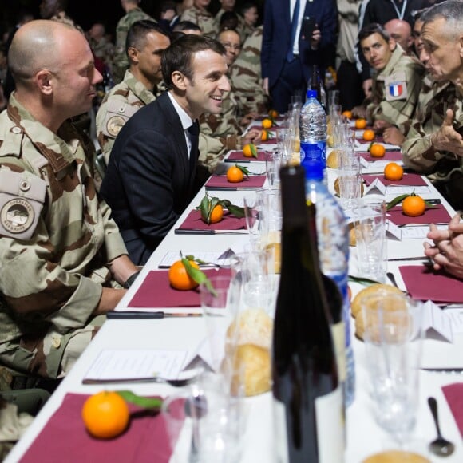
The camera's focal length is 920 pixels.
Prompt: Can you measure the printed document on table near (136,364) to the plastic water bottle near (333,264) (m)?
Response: 0.37 meters.

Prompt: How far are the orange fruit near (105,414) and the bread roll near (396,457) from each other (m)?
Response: 0.39 meters.

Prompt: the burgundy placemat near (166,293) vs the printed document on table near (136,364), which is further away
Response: The burgundy placemat.

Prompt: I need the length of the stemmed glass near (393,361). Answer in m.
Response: 0.21 meters.

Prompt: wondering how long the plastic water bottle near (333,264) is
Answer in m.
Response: 0.33 meters.

